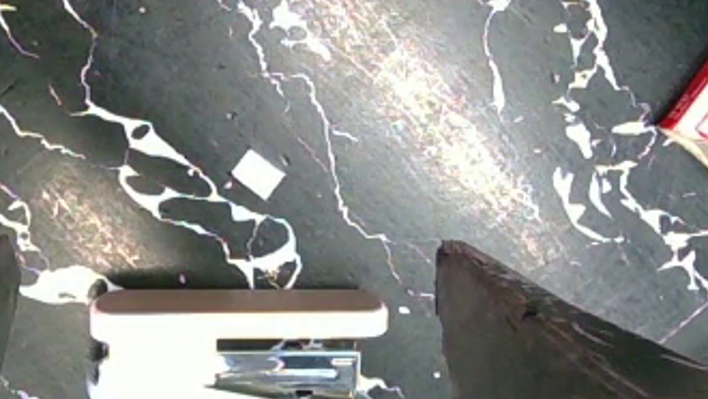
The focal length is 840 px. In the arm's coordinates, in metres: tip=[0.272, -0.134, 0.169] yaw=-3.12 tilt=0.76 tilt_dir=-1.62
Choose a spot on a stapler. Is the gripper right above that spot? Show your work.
Stapler: pixel (249, 365)
Where the gripper would land: (194, 156)
Gap right in the image ≈ 0.019 m
Gap up in the image ≈ -0.071 m
Image right, in the arm's axes = (cos(yaw), sin(yaw)) = (cos(-3.12), sin(-3.12)) = (-1.000, -0.022)
Image up, in the arm's axes = (-sin(yaw), cos(yaw)) = (0.022, -1.000)
Move = gap right * image right + gap up * image up = 0.019 * (-1.000, -0.022) + (-0.071) * (0.022, -1.000) = (-0.021, 0.071) m
New position = tip + move = (0.272, -0.134) + (-0.021, 0.071) = (0.251, -0.063) m
Distance to move = sqrt((-0.021)^2 + 0.071^2) = 0.074 m
Lined up (within 0.02 m)? 0.074 >= 0.02, so no
